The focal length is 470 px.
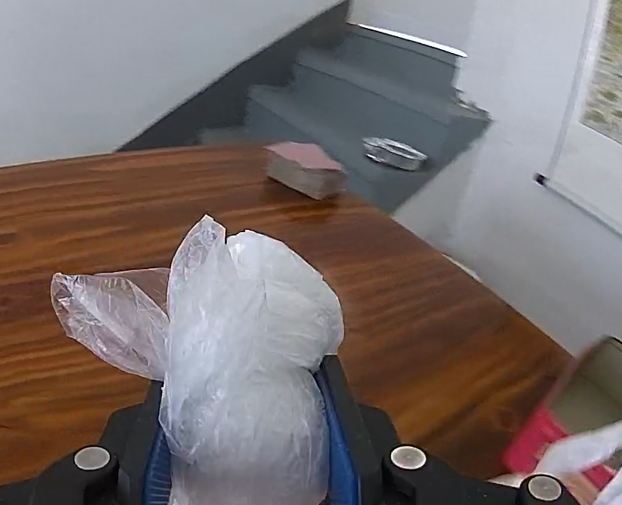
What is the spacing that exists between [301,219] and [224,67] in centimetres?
147.4

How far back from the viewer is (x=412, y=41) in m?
1.71

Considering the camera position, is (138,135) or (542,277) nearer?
(542,277)

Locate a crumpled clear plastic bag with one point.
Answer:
(237, 351)

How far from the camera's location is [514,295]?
141.8cm

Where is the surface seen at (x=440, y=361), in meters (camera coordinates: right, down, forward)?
(0.117, 0.096, 0.397)

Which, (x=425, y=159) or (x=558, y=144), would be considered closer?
(x=558, y=144)

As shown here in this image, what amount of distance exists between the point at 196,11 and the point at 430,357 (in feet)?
5.54

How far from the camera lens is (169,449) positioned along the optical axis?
0.291 feet

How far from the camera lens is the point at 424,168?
1.41 m

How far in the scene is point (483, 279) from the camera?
1.52 m

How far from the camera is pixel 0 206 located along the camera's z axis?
463 mm

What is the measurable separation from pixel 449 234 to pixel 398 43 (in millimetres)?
816

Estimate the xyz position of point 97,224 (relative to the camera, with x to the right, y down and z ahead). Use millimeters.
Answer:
(-234, -31, 474)

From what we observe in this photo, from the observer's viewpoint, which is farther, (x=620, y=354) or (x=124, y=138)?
(x=124, y=138)

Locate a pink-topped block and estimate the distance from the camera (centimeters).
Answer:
(306, 170), 62.3 centimeters

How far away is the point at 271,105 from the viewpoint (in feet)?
5.95

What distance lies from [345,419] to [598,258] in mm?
1335

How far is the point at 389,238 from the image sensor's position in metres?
0.58
